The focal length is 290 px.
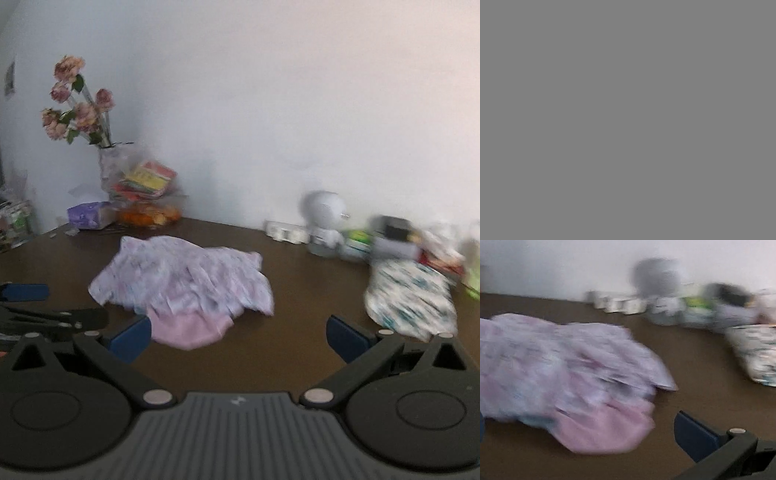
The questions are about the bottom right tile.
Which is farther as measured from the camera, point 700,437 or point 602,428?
point 602,428

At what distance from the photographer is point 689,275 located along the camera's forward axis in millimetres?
643

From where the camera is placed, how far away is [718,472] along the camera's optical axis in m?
0.074

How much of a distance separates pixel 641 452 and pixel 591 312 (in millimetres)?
383

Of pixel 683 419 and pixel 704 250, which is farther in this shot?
pixel 704 250

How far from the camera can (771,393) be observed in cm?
45.4

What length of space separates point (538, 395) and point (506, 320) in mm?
133

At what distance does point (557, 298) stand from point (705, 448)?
613 millimetres

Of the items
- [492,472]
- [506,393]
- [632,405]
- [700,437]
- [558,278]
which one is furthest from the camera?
[558,278]

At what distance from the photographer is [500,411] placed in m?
0.293

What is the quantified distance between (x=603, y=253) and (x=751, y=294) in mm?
362

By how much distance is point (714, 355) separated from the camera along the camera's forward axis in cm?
53.7

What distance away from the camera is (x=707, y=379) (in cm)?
46.2

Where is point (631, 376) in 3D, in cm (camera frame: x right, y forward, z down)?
(0.5, 36.7, 2.0)

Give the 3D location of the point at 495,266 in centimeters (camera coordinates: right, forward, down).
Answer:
(-30.8, 62.0, -22.3)

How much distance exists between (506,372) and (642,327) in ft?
1.118

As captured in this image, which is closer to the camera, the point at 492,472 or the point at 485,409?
the point at 492,472

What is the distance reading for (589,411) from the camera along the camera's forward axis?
31.6cm

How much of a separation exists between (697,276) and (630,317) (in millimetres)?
187

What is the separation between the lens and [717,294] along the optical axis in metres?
0.653

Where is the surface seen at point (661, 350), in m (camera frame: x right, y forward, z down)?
(0.059, 0.518, -0.015)

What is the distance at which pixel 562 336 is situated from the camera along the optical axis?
1.223 ft

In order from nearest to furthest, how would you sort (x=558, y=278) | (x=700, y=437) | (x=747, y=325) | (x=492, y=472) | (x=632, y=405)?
(x=700, y=437) → (x=492, y=472) → (x=632, y=405) → (x=747, y=325) → (x=558, y=278)
